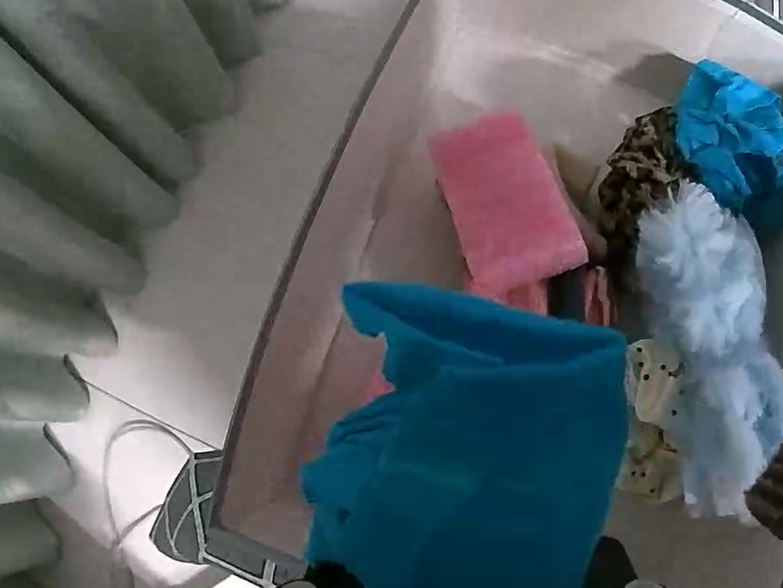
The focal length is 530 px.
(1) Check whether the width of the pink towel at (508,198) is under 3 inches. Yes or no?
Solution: Yes.
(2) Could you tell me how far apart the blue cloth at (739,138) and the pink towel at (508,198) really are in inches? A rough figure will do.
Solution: 4 inches.
